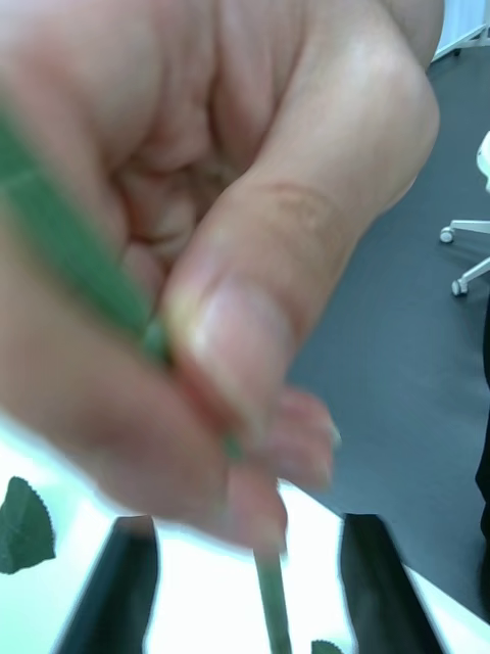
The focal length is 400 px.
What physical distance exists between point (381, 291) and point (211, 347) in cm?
171.8

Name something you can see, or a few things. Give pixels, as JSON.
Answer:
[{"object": "thin green stem", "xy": [272, 593]}]

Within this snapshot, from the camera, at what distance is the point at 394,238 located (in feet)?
6.31

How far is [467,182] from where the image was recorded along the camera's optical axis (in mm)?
2133

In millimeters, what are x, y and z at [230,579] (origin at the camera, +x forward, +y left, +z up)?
(342, 8, -216)

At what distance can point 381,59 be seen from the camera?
77 millimetres

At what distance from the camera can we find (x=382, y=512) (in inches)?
41.43

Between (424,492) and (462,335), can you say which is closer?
(424,492)

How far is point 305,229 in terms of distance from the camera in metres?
0.07

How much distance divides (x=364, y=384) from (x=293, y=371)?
0.26 metres

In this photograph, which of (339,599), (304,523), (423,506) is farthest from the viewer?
(423,506)

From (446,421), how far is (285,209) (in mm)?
1311

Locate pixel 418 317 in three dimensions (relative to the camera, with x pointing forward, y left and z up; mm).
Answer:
(1520, -677, 42)

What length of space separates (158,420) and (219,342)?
0.050 feet

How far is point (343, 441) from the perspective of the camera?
1.22m

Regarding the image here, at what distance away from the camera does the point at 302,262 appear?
0.231 ft

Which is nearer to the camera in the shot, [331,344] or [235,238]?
[235,238]

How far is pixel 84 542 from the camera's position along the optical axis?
400mm
